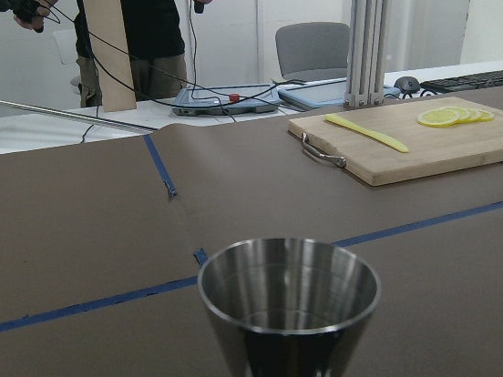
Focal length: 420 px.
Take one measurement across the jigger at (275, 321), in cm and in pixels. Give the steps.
True span: about 6.4 cm
Endpoints: (210, 321), (366, 321)
Span in pixels = 366 - 210 = 156 px
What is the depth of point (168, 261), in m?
0.36
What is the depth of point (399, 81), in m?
1.34
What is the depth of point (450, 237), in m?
0.38
